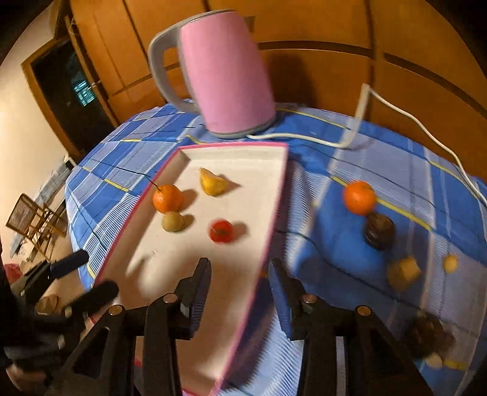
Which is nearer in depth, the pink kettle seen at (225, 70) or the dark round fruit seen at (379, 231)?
The dark round fruit
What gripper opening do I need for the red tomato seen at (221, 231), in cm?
2.6 centimetres
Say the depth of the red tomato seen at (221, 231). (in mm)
186 millimetres
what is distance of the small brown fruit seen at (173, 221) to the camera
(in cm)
21.2 centimetres
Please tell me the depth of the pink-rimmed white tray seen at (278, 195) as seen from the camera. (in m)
0.190 metres
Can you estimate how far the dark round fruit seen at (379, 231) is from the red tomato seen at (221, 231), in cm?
16.3 centimetres
